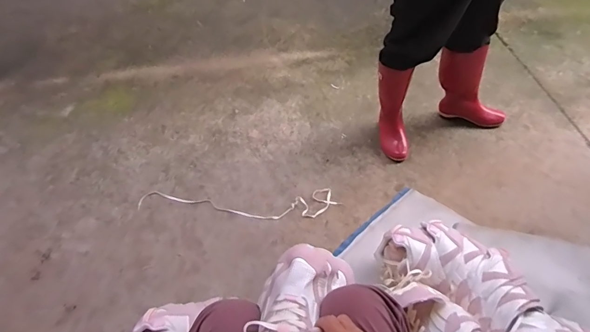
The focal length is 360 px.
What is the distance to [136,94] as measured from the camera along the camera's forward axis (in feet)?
5.84

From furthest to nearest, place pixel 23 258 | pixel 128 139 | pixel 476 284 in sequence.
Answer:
pixel 128 139
pixel 23 258
pixel 476 284

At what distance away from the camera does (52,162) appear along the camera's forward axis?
155.0cm

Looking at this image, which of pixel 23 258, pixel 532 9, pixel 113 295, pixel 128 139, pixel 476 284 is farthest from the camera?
pixel 532 9

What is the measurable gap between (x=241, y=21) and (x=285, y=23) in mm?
259

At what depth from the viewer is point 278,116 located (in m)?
1.54

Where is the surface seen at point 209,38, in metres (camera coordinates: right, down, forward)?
(-0.480, -0.718, 2.035)

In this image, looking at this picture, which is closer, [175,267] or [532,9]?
[175,267]

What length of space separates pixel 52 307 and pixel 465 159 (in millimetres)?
1426

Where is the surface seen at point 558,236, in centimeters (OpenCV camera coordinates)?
(76.4, 20.6, 104.9)

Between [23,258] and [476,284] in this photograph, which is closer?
[476,284]

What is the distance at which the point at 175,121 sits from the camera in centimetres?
160.4

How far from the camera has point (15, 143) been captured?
1.61 metres

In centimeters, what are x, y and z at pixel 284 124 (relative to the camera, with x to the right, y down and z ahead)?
(-4.3, -17.2, 149.8)

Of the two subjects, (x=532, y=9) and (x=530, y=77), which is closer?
(x=530, y=77)

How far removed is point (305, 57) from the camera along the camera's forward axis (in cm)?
185.1

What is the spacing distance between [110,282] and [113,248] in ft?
0.43

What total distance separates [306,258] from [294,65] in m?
1.38

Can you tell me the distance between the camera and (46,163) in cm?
156.4

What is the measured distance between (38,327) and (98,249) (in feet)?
0.88

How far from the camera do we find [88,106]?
5.934 ft

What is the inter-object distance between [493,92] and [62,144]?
1865 millimetres

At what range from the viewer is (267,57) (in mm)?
1873
